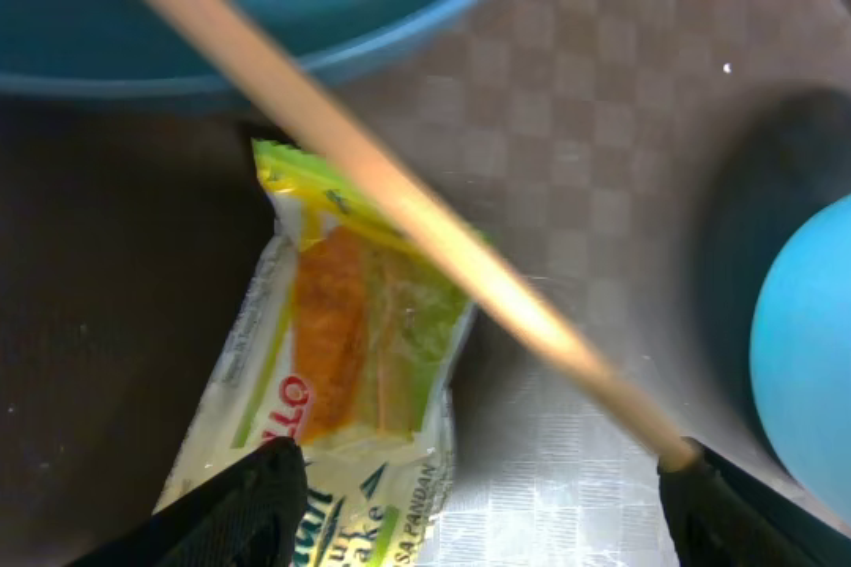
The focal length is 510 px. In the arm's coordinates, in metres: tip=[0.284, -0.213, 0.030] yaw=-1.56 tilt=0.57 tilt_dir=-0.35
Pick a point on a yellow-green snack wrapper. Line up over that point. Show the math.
Yellow-green snack wrapper: pixel (344, 355)
Spot straight below the gripper: (456, 440)
Offset right in the image ≈ -0.025 m
Offset up in the image ≈ 0.019 m
Image right, in the arm's axes = (cos(yaw), sin(yaw)) = (cos(-1.56), sin(-1.56)) = (0.011, -1.000)
Image up, in the arm's axes = (-sin(yaw), cos(yaw)) = (1.000, 0.011)
Move = offset right × image right + offset up × image up = -0.025 × (0.011, -1.000) + 0.019 × (1.000, 0.011) = (0.019, 0.025) m
New position = tip + move = (0.284, -0.213) + (0.019, 0.025) = (0.303, -0.188) m
Distance to move = √(0.019² + 0.025²) = 0.031 m
Already lined up (within 0.02 m)? 0.031 ≥ 0.02, so no
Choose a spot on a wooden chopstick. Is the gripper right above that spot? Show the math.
Wooden chopstick: pixel (432, 237)
Spot straight below the gripper: (456, 440)
Offset right in the image ≈ -0.013 m
Offset up in the image ≈ 0.037 m
Image right, in the arm's axes = (cos(yaw), sin(yaw)) = (cos(-1.56), sin(-1.56)) = (0.011, -1.000)
Image up, in the arm's axes = (-sin(yaw), cos(yaw)) = (1.000, 0.011)
Move = offset right × image right + offset up × image up = -0.013 × (0.011, -1.000) + 0.037 × (1.000, 0.011) = (0.037, 0.013) m
New position = tip + move = (0.284, -0.213) + (0.037, 0.013) = (0.321, -0.200) m
Distance to move = √(0.037² + 0.013²) = 0.039 m
Lined up (within 0.02 m)? 0.039 ≥ 0.02, so no
